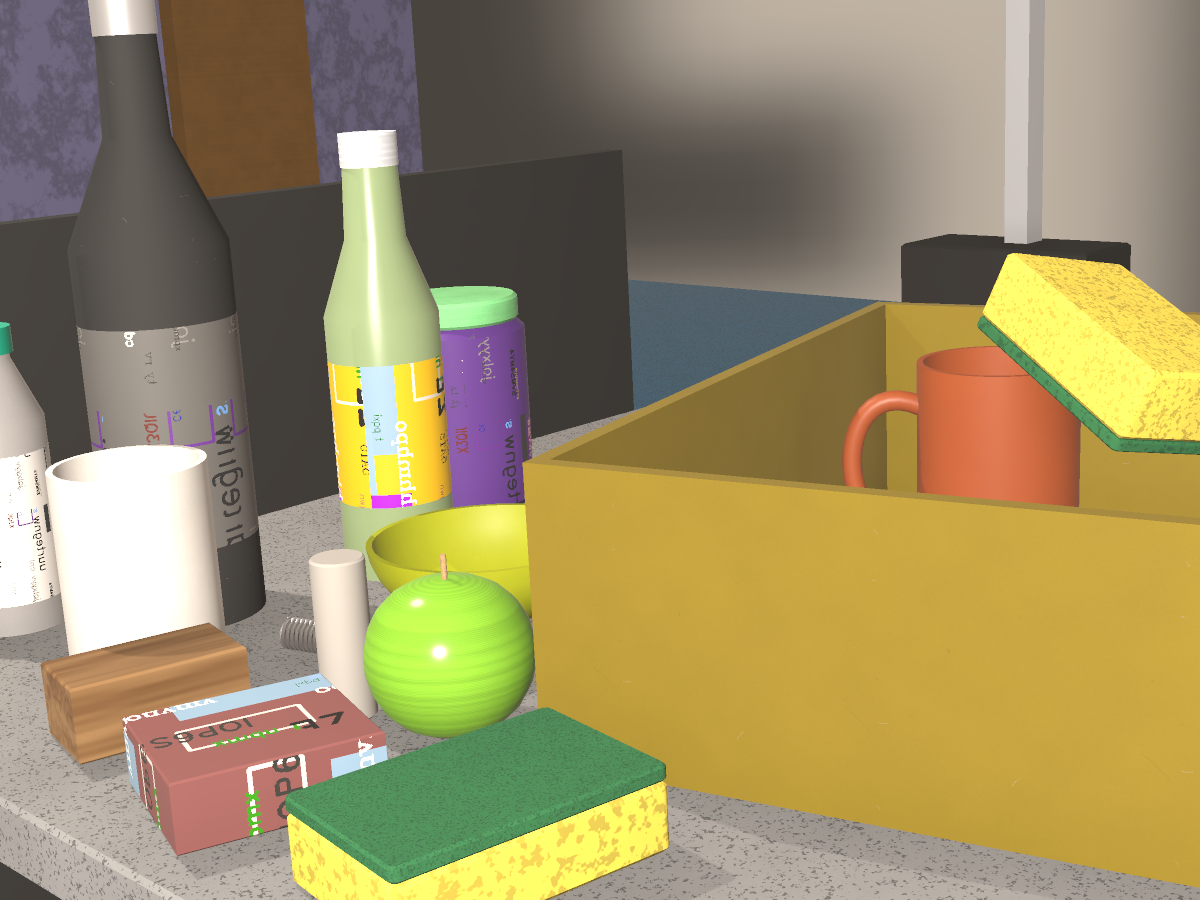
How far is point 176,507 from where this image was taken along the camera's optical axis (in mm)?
723

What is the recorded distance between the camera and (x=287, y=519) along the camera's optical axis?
1008mm

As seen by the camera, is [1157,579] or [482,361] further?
[482,361]

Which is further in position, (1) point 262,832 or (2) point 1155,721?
(1) point 262,832

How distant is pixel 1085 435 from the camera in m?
0.90

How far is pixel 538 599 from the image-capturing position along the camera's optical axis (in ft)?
2.08

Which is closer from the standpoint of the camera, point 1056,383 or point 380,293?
point 1056,383

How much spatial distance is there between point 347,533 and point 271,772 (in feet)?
0.98

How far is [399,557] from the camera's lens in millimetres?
844

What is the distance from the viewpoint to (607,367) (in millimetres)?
1550

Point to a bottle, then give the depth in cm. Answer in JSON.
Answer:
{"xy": [161, 297], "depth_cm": 78.0}

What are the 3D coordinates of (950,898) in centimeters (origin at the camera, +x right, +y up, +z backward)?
(11.2, -14.3, -53.4)

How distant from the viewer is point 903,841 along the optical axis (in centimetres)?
57.3

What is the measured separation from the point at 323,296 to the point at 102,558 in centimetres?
61.1

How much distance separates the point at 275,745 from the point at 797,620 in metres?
0.20

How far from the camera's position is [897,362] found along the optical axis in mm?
938

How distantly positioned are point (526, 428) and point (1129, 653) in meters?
0.52

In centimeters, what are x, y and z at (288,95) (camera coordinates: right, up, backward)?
(-67.6, 76.9, -363.5)
